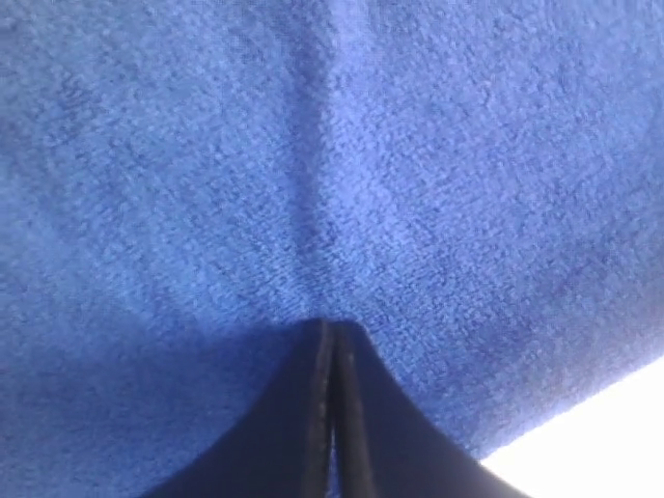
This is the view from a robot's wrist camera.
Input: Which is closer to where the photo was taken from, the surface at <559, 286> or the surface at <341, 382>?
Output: The surface at <341, 382> is closer to the camera.
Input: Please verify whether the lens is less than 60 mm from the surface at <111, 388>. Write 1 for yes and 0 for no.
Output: 0
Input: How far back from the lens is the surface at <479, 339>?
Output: Around 123 mm.
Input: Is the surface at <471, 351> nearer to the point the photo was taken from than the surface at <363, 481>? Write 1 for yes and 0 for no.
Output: 0
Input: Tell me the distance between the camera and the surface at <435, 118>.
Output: About 107 mm from the camera.
